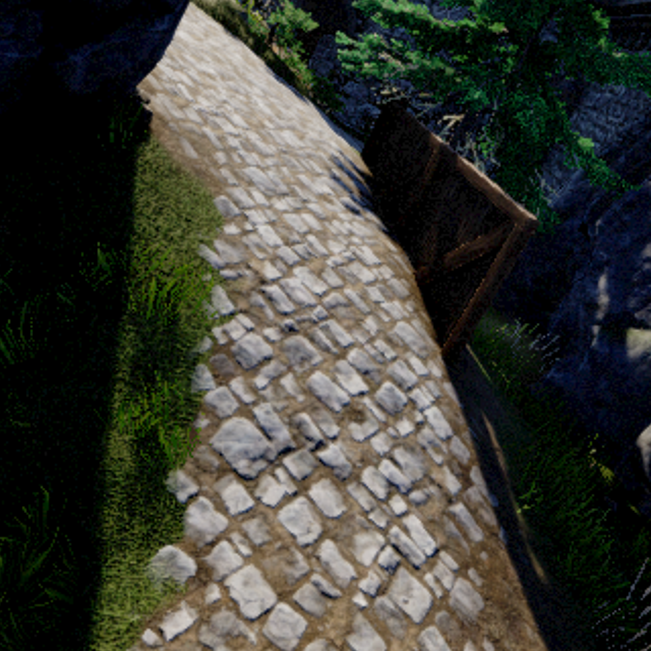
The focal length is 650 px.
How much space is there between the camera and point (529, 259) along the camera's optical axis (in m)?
14.5

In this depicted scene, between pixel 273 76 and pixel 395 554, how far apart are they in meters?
11.2

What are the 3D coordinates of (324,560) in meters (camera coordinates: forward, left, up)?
(4.97, 0.00, -1.75)

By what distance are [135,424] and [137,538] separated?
933 millimetres

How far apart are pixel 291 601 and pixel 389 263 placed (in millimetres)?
5029

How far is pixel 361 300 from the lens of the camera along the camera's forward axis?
7.53 metres

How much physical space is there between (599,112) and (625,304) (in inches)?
476

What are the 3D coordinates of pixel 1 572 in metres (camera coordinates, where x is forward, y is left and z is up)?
(4.08, 1.92, -1.46)

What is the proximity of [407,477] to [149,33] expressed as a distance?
4.57m

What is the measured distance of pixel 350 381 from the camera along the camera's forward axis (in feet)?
21.1

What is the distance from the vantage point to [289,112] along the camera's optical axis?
11.4 metres

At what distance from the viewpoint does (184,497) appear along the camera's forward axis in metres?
4.94

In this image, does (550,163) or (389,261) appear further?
(550,163)

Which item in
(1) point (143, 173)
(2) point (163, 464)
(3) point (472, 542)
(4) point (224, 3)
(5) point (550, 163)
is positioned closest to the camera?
(2) point (163, 464)

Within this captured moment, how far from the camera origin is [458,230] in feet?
27.6

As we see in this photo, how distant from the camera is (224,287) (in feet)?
21.3

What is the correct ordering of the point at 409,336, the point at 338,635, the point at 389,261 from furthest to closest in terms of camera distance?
1. the point at 389,261
2. the point at 409,336
3. the point at 338,635

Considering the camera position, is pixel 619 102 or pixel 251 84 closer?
pixel 251 84

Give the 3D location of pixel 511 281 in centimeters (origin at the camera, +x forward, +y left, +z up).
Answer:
(1468, -428, 102)

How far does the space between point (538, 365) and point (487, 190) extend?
5.87 m

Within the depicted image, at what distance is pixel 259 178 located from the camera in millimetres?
8346

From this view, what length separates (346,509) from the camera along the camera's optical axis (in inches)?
212

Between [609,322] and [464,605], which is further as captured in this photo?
[609,322]
